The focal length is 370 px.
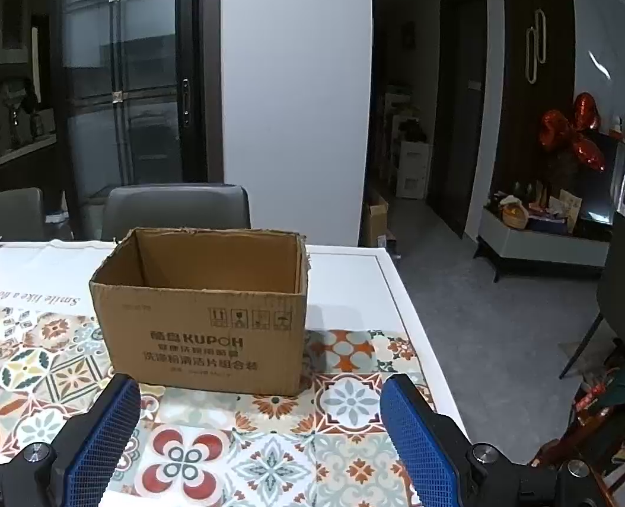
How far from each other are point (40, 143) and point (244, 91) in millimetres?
1947

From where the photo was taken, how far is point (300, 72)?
4.319 ft

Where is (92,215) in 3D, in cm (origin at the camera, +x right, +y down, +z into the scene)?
(-112.4, -21.4, 163.4)

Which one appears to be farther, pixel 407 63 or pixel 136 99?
pixel 407 63

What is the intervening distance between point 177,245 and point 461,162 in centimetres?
289.6

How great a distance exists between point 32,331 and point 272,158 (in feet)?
3.846

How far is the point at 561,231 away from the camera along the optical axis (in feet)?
6.864

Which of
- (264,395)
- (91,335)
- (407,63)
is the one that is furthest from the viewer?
(407,63)

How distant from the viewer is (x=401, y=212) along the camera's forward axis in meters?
3.293

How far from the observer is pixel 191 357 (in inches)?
14.79

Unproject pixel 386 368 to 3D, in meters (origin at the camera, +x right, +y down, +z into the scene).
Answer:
(0.102, 0.153, 0.470)

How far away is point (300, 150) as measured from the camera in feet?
4.787

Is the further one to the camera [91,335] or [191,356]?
[91,335]

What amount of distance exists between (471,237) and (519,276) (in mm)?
509

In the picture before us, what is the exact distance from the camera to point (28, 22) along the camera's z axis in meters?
1.875

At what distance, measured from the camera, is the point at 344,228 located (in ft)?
5.334

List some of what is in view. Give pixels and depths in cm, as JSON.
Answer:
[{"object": "KUPOH cardboard box", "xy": [204, 327], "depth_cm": 35.5}]

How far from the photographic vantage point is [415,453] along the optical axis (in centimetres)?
8.7
